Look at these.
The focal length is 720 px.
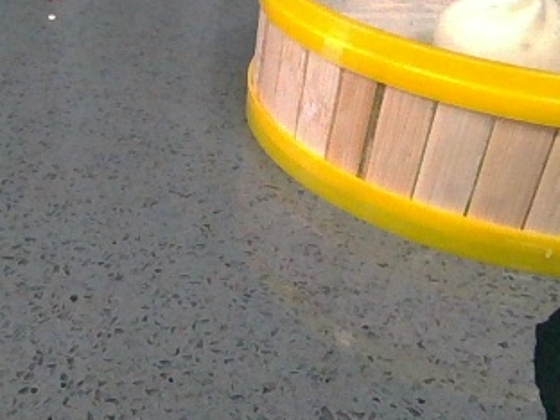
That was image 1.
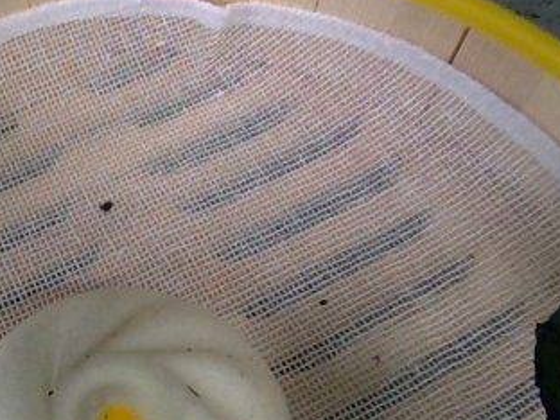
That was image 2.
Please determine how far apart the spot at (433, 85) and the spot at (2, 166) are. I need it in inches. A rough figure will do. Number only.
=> 4
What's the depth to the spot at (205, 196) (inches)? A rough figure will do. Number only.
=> 6
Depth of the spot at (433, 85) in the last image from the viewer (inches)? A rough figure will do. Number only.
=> 7
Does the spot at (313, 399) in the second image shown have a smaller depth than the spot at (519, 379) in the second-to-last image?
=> Yes
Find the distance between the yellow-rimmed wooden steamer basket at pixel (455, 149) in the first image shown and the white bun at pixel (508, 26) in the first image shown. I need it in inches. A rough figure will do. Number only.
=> 4
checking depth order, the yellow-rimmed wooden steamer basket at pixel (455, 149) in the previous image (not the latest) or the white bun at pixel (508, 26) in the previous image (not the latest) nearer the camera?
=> yellow-rimmed wooden steamer basket
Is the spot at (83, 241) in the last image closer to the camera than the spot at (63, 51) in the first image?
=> Yes
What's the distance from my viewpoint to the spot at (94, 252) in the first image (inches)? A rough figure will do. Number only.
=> 9
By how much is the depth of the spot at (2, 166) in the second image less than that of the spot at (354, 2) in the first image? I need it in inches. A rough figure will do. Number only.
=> 9
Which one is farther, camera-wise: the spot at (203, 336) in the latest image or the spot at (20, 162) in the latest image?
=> spot at (20, 162) in the latest image
